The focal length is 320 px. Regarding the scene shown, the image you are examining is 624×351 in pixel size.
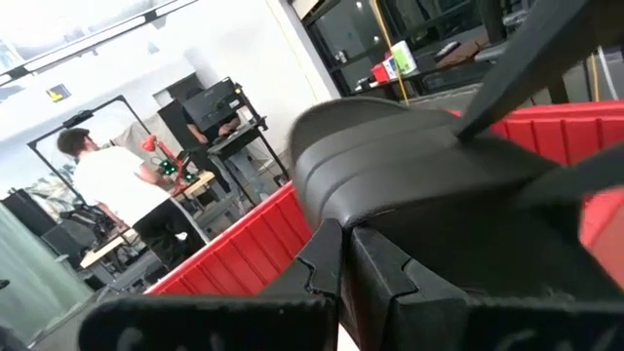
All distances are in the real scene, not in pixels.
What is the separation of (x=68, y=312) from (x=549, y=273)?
200.97 inches

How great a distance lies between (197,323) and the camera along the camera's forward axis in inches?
1.36

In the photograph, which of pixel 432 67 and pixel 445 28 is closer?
pixel 432 67

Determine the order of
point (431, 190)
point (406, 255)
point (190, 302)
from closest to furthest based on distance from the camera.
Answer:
point (190, 302) < point (406, 255) < point (431, 190)

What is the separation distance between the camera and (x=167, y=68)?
415.8 cm

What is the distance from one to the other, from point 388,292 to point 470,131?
93 millimetres

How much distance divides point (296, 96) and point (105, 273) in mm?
3602

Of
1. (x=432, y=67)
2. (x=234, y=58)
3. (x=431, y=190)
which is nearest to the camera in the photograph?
(x=431, y=190)

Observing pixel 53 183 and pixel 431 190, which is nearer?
pixel 431 190

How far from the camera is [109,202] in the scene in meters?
2.300

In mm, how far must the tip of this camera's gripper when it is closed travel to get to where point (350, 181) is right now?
23

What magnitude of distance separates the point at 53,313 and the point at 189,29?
12.867 ft

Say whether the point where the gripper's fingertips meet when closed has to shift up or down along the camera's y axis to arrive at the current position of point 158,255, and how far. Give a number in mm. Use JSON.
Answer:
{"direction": "down", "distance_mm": 584}

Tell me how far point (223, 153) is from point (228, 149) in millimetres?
64

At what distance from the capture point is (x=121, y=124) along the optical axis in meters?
3.697

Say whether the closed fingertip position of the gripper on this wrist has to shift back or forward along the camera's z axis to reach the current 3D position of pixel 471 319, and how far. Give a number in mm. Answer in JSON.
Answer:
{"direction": "back", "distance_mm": 74}

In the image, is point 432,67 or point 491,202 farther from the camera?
point 432,67

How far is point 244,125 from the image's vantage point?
138.22 inches

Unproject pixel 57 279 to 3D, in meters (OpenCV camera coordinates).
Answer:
(-3.132, 1.224, 3.791)

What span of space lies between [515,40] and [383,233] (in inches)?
3.11

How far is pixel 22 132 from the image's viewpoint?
3486 mm

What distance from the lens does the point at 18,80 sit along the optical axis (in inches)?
133.48

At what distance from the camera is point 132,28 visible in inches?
150.06

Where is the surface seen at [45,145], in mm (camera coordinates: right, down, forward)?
(-2972, -362, 3442)

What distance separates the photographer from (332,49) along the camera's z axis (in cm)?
520.7

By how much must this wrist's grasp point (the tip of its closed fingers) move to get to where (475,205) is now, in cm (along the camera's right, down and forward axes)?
(4.7, -1.0, 0.3)

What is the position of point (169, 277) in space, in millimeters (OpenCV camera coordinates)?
(-230, 156, 494)
